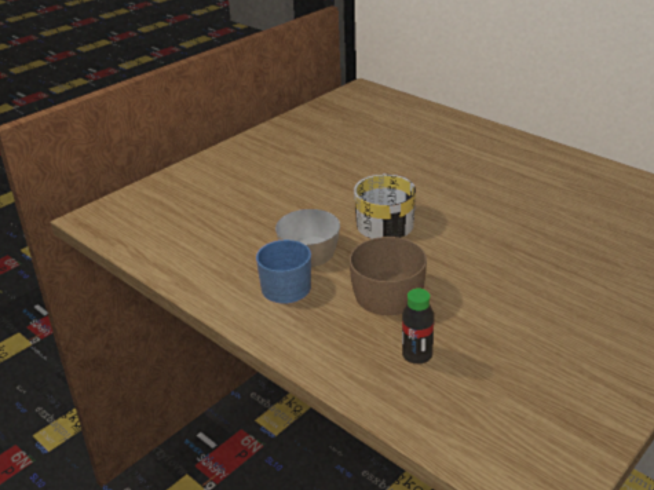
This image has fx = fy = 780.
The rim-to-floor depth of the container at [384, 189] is 63 mm.
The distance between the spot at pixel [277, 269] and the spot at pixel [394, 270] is 187 mm.
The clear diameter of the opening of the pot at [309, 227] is 103 mm.
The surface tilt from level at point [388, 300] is 84 degrees.
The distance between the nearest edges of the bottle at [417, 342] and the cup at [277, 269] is 186 mm.
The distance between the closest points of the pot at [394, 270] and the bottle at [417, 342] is 59 mm.
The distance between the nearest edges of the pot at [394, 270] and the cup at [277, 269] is 61 mm.
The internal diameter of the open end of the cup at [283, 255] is 78 mm.
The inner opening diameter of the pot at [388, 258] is 111 mm.
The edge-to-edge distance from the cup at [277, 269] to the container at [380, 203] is 143 mm.
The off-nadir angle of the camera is 55 degrees.
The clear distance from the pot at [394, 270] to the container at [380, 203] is 86 mm.
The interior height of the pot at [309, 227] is 49 mm.
